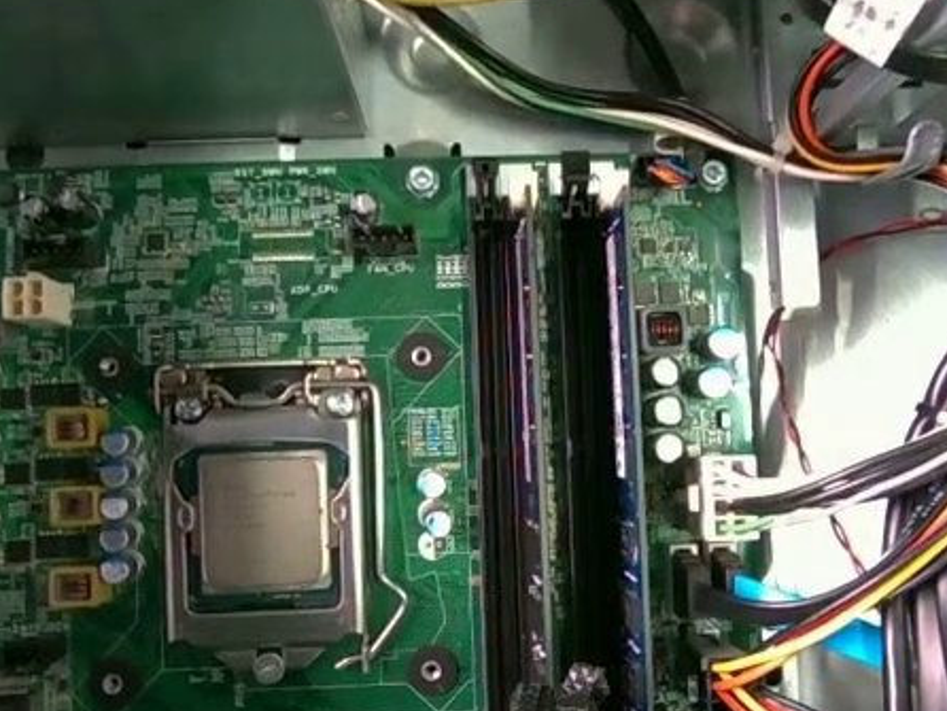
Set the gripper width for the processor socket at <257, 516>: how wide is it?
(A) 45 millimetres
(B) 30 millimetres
B

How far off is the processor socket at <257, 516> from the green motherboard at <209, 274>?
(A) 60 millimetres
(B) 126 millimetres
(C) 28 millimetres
A

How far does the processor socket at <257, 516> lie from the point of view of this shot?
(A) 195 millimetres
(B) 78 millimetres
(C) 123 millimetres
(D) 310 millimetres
A

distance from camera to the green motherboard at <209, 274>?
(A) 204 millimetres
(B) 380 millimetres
A

